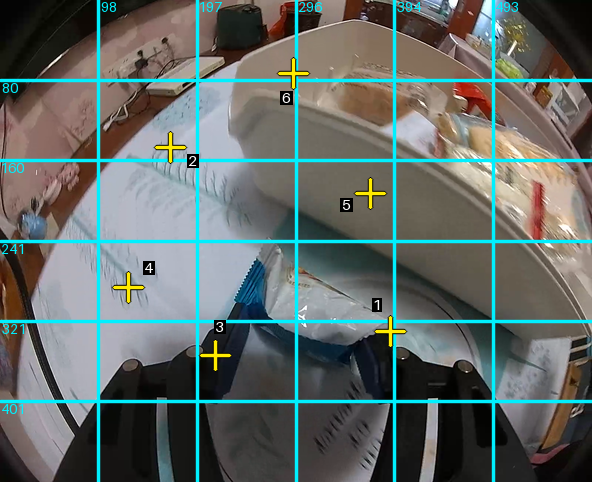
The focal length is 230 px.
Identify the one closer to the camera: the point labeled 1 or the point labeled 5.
The point labeled 5.

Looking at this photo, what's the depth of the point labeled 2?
Approximately 17.3 centimeters.

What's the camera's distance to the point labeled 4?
Approximately 12.8 centimeters.

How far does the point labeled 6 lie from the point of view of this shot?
Approximately 12.6 centimeters.

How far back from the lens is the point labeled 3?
Approximately 6.7 centimeters.

